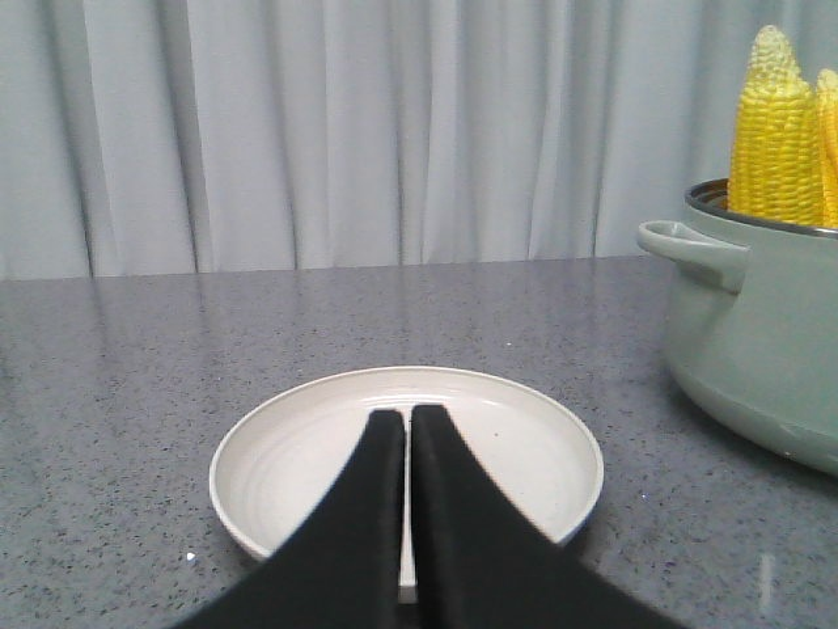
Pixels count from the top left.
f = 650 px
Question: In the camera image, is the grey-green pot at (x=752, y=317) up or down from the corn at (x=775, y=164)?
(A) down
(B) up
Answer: A

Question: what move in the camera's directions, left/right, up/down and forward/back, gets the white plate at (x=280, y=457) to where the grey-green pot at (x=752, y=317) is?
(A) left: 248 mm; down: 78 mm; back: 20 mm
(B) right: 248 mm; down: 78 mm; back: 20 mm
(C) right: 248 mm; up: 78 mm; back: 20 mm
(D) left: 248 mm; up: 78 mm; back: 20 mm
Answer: C

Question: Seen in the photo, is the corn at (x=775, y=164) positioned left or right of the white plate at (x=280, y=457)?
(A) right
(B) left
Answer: A

